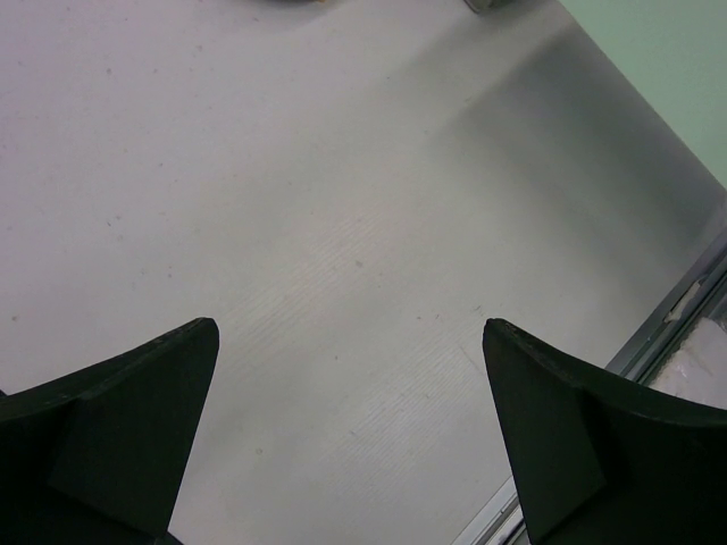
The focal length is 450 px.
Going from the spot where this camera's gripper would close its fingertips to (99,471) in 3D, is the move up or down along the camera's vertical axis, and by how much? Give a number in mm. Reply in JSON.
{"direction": "down", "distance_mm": 21}

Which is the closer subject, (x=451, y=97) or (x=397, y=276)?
(x=397, y=276)

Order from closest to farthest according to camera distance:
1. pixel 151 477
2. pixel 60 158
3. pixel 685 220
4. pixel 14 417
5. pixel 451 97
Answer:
1. pixel 14 417
2. pixel 151 477
3. pixel 60 158
4. pixel 451 97
5. pixel 685 220

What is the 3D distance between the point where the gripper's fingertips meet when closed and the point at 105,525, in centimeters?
8.4

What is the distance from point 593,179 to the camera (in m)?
0.445

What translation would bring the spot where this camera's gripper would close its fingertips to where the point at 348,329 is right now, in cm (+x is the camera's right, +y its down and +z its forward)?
(-0.9, 2.4, 20.0)

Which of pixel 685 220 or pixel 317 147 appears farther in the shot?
pixel 685 220

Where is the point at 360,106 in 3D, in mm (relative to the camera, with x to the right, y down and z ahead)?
(-5, -156, 400)

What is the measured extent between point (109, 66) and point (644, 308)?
52.0 centimetres

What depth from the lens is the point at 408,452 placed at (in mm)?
338

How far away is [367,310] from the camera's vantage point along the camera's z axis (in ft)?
1.169

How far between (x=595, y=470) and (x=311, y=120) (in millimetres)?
363

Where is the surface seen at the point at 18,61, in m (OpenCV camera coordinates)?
(-0.267, -0.166, 0.337)

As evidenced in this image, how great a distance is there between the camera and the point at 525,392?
0.111 m

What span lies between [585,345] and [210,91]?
1.293 feet

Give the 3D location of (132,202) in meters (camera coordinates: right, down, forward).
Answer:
(-0.177, -0.057, 0.332)

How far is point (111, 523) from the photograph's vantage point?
89 millimetres

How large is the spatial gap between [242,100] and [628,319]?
1.321 feet

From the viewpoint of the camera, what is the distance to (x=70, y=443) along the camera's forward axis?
7.6cm

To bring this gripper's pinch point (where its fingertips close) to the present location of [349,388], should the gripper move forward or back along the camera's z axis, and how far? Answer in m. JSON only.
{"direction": "forward", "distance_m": 0.189}

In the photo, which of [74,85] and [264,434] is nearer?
[264,434]

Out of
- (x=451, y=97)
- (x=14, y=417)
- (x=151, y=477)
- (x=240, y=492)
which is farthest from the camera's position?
(x=451, y=97)

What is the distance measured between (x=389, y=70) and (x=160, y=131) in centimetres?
21.2

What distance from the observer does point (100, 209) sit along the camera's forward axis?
325 mm

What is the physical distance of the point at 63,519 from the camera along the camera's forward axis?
0.076 metres

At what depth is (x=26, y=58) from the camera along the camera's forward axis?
1.111ft

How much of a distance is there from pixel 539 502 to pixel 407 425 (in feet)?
0.811
